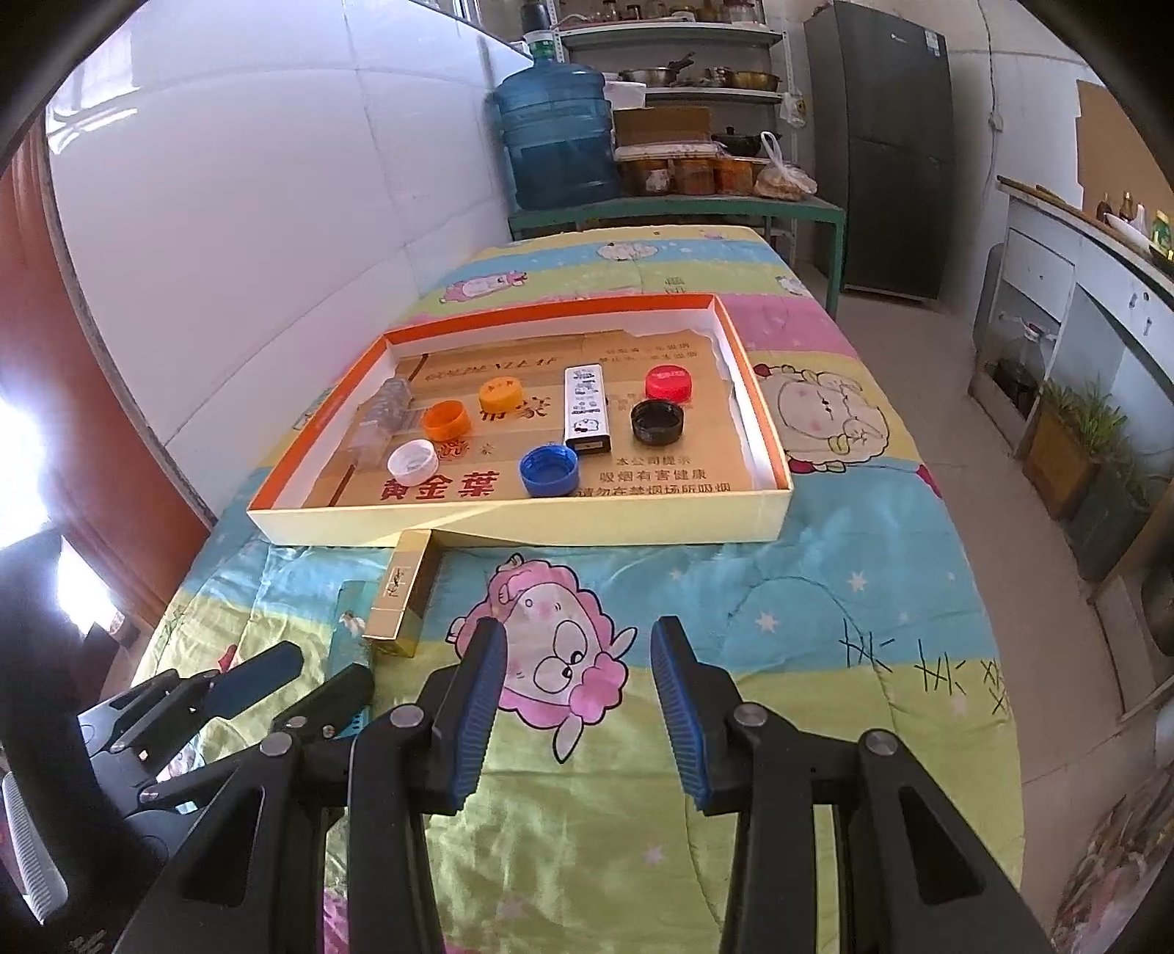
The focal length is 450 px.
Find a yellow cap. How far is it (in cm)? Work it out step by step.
Location: (499, 395)
Edge pixels: (479, 401), (522, 388)
Apparent span = sqrt((522 - 479)^2 + (401 - 388)^2) = 45 px
Real span: about 3.0 cm
Depth = focal length * real span / apparent span = 450 * 3.0 / 45 = 30.0 cm
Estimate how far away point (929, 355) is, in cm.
124.2
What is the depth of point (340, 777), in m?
0.061
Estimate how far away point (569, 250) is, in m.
0.595
